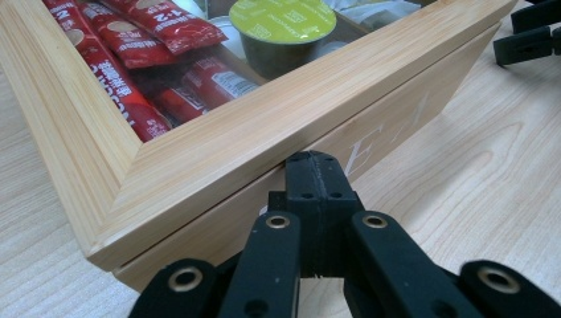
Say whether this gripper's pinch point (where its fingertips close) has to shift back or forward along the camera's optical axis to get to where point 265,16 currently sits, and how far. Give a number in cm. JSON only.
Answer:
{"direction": "forward", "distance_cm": 2.5}

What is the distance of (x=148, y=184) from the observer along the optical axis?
6.8 cm

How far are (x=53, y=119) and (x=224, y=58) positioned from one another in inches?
3.01

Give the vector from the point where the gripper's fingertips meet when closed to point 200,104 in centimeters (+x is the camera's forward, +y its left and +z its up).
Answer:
(1.6, 4.6, 3.1)

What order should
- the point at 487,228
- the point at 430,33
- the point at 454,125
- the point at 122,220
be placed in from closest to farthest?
the point at 122,220 < the point at 430,33 < the point at 487,228 < the point at 454,125

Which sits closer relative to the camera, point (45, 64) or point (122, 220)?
point (122, 220)

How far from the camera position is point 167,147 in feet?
0.247

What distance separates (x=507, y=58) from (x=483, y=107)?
68 millimetres

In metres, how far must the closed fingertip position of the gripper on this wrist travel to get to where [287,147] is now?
0.031

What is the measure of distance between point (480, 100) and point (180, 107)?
0.792 feet

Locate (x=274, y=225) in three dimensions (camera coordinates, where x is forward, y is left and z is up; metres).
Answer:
(0.067, 0.001, -0.016)

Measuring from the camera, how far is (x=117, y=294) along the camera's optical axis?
140 millimetres

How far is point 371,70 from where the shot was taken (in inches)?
3.88

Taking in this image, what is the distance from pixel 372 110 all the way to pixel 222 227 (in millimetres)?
69

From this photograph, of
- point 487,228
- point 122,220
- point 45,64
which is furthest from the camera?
point 487,228

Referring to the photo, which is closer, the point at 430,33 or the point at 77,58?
the point at 77,58

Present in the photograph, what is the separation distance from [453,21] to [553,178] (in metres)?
0.146

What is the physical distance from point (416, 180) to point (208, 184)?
0.159 m

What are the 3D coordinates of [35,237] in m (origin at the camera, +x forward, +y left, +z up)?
(0.154, 0.132, -0.043)

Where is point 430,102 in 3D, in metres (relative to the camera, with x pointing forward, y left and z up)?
(0.183, -0.097, 0.036)

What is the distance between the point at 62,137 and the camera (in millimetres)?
75

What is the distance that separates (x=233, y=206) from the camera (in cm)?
8.4

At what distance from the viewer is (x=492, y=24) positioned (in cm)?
16.2

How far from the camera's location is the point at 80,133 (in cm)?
7.6

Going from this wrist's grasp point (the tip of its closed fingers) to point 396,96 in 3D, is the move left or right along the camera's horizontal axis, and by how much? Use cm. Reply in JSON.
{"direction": "right", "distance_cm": 3.9}

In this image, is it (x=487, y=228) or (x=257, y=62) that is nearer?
(x=257, y=62)

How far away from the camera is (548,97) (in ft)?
0.805
